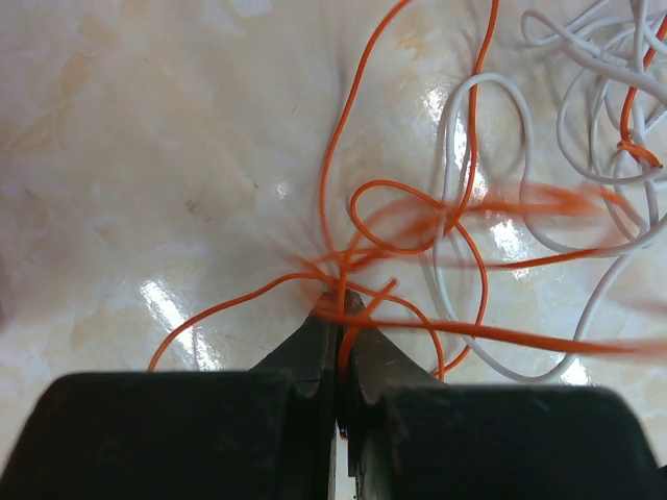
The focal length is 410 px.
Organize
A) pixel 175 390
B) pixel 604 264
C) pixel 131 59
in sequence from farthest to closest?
pixel 604 264 > pixel 131 59 > pixel 175 390

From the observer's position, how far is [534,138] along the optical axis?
0.474 feet

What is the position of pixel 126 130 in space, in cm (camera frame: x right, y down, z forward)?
(-7.1, -4.0, 13.6)

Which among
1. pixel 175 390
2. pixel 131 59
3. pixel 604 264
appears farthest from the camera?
pixel 604 264

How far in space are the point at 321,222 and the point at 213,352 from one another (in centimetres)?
6.4

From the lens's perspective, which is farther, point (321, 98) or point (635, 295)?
point (635, 295)

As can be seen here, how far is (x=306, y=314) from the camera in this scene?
5.99 inches

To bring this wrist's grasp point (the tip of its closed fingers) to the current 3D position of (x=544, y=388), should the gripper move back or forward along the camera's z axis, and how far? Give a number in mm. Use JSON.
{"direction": "back", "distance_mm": 116}

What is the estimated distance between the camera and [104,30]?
0.425 feet

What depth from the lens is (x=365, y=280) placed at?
151 millimetres

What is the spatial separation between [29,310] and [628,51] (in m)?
0.232

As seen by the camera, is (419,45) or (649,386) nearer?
(419,45)

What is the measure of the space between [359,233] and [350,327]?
0.158 feet

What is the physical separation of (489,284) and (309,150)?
84 mm

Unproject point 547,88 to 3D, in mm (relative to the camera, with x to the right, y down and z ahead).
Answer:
(73, -57, 142)

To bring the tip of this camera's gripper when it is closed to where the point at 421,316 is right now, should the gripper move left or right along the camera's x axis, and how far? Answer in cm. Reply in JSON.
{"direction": "right", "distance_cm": 3.1}

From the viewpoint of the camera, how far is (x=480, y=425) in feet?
0.103

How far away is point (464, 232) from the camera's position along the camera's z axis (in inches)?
5.90

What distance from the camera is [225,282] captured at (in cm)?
14.8

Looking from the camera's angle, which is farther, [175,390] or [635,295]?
[635,295]

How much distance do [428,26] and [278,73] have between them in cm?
5.3

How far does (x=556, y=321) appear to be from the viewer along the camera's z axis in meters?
0.159

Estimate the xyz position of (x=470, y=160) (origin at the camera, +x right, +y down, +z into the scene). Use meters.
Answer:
(0.047, -0.032, 0.145)

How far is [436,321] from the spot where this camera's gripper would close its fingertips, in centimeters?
3.8

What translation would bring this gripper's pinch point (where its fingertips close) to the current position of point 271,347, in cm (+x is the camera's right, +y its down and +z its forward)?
(-2.6, 1.7, 0.5)

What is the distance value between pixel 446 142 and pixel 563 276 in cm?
7.0

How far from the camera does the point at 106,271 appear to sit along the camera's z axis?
0.144 metres
